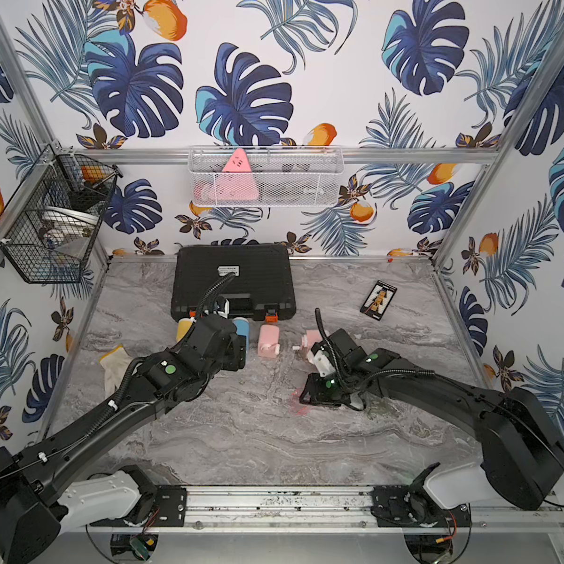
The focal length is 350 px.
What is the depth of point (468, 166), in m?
1.002
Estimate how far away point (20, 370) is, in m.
0.838
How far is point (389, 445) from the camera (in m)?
0.853
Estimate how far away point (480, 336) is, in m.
1.053
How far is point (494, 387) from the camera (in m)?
0.989
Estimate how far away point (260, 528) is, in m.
0.747
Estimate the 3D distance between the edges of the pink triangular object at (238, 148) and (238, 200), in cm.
13.2
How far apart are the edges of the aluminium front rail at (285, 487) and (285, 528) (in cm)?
7.9
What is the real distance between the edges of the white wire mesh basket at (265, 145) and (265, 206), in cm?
16.4
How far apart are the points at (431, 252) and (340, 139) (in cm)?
59.3
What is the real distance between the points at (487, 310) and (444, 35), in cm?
70.8
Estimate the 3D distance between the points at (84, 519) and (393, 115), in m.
1.069
